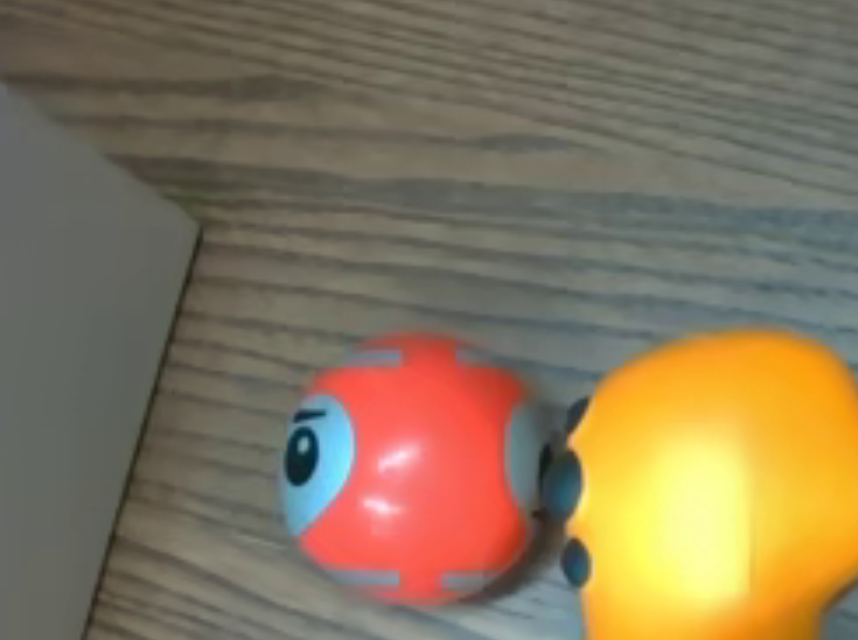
the red ball width estimate: 0.05 m.
depth at the red ball: 0.23 m.
